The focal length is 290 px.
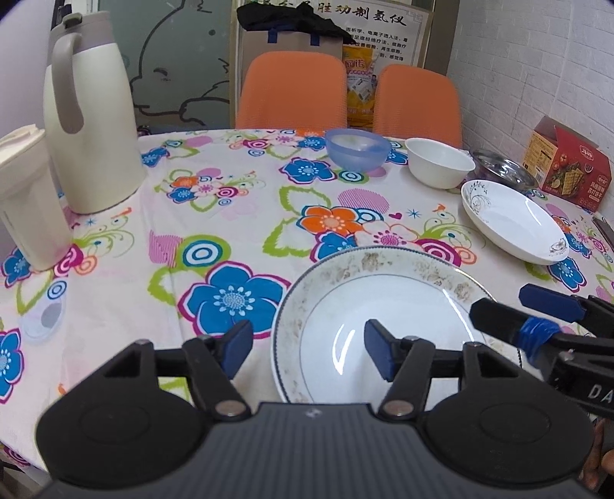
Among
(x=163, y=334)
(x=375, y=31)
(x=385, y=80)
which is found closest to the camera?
(x=163, y=334)

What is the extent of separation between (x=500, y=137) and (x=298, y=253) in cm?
106.2

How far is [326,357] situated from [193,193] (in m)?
0.271

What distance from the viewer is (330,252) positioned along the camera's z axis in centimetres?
27.4

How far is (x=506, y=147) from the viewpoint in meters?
0.856

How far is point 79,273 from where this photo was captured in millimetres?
214

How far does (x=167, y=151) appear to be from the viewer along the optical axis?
0.419m

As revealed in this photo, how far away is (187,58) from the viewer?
1099 mm

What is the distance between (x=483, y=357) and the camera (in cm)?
8.1

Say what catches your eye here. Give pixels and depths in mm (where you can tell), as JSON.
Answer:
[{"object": "lidded cream cup", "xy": [27, 195]}, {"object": "white bowl", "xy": [439, 161]}, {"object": "cream thermos jug", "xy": [88, 114]}, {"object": "round table", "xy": [238, 214], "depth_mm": 306}, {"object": "blue plastic bowl", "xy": [356, 150]}, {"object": "gold-patterned plate", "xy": [383, 307], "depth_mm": 199}]

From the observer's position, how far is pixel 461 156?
408mm

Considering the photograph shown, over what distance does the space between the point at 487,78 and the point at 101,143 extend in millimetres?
1317

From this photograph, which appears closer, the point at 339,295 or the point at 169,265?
the point at 339,295

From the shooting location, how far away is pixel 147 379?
6.4 cm

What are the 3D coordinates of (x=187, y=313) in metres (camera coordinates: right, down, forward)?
(-0.102, 0.046, 0.205)

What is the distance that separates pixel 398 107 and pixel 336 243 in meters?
0.852

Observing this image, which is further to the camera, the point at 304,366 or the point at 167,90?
the point at 167,90

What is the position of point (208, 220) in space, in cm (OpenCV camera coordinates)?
(-11.8, -3.8, 29.4)
